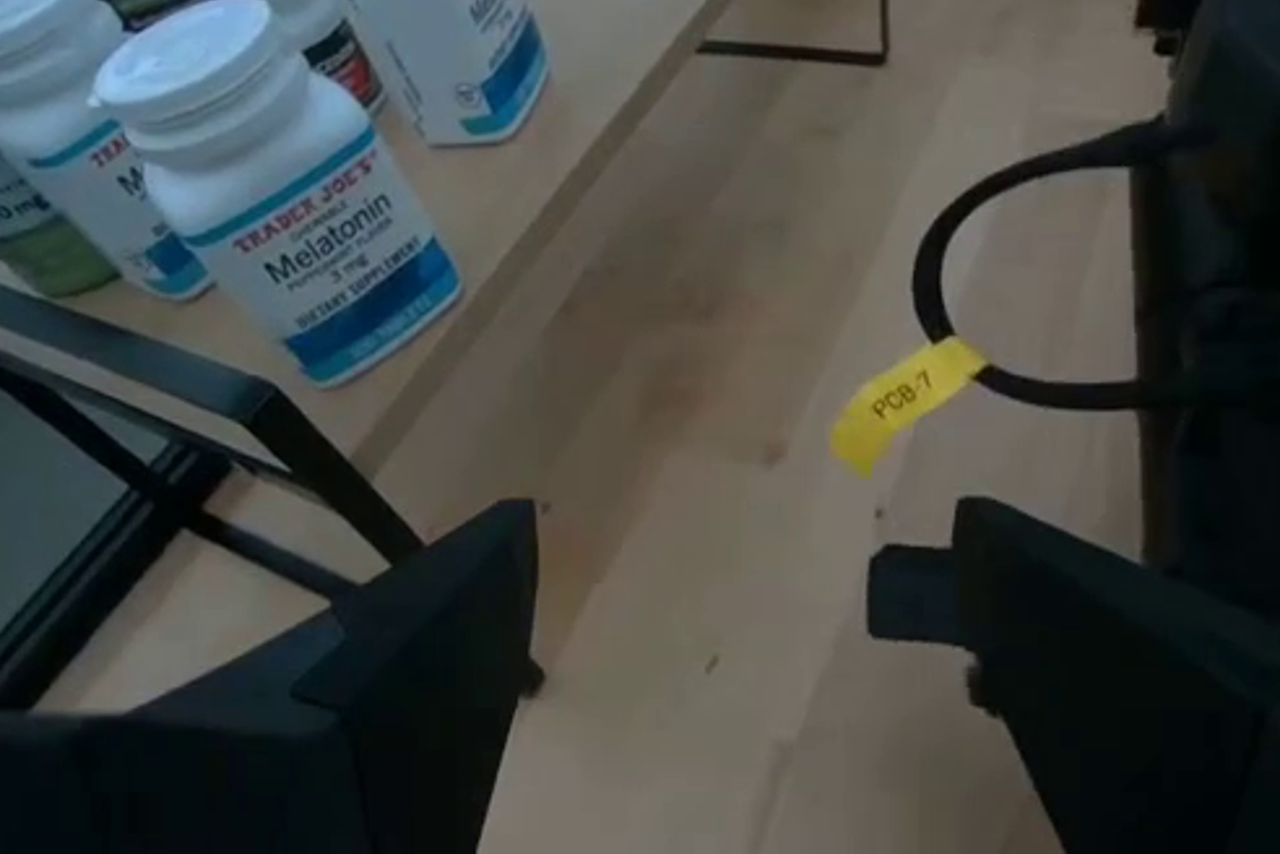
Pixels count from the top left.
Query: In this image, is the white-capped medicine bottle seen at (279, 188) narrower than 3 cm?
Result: No.
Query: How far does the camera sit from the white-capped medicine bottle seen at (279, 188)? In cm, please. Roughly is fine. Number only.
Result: 17
